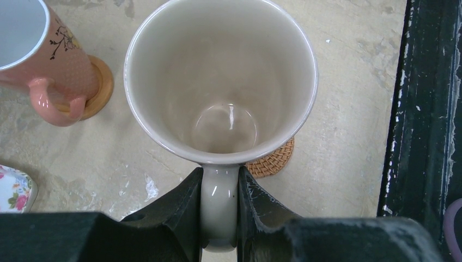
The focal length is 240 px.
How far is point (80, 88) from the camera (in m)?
0.246
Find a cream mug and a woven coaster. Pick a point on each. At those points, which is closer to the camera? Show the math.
Cream mug: at (220, 70), depth ≈ 16.2 cm
Woven coaster: at (267, 166), depth ≈ 26.5 cm
Compare the depths: 16.2 < 26.5
Answer: cream mug
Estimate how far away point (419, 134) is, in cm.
27.9
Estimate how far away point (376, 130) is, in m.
0.283
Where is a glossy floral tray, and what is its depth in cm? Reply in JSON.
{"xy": [18, 186], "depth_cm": 25.4}
